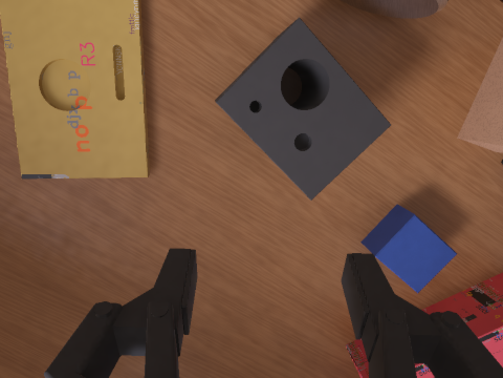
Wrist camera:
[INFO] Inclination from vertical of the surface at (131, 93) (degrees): 90
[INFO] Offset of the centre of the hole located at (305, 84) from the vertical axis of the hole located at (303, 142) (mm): 36
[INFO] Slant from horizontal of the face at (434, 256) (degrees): 0
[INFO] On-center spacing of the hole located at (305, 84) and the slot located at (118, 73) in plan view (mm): 128
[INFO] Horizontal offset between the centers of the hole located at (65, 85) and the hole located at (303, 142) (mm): 172
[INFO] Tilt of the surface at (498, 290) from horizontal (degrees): 90
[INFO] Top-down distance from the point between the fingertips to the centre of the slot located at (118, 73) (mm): 114
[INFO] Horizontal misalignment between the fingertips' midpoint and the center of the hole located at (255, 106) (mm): 49
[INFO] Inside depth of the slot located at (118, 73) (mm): 6
